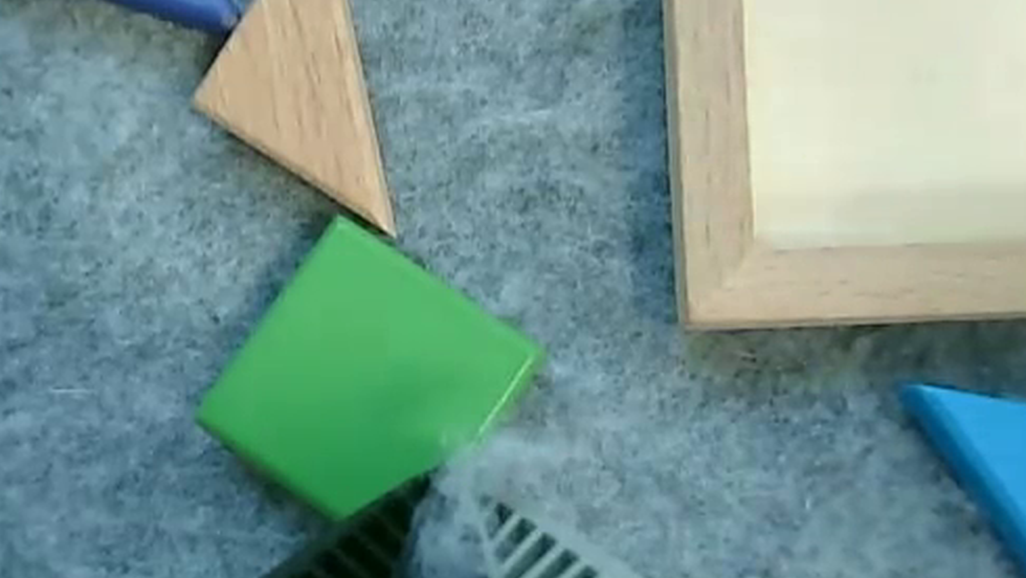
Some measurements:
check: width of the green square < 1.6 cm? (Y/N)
N
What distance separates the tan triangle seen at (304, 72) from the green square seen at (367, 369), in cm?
4.3
